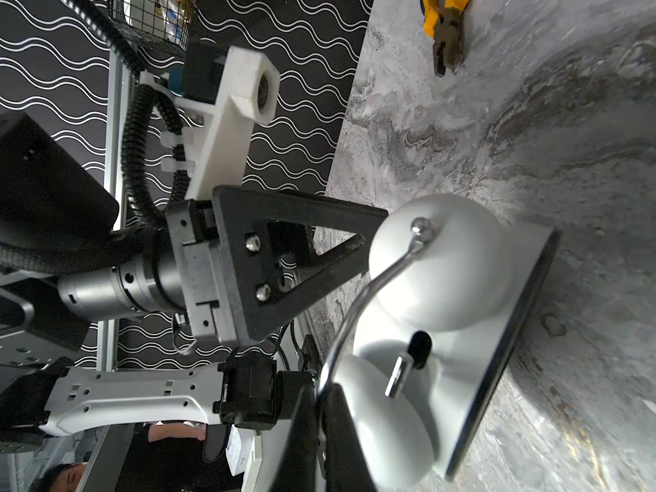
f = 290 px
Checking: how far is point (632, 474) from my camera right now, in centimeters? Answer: 12.9 centimeters.
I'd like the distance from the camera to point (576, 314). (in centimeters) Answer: 15.5 centimeters.
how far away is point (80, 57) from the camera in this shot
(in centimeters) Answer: 47.3 centimeters.
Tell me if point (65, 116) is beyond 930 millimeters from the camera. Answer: No.
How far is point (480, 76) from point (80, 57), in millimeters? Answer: 617 millimeters.
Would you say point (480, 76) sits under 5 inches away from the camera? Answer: No.
